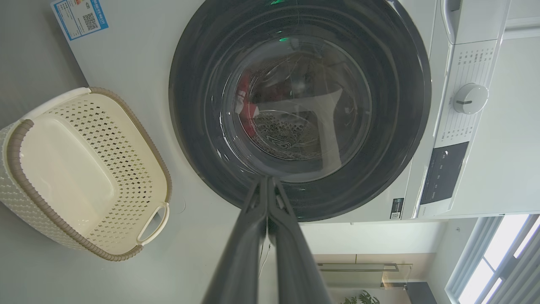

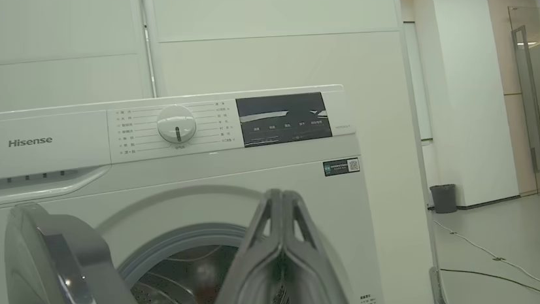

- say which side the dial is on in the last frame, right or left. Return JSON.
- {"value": "left"}
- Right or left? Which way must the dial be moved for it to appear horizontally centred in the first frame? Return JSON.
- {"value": "left"}
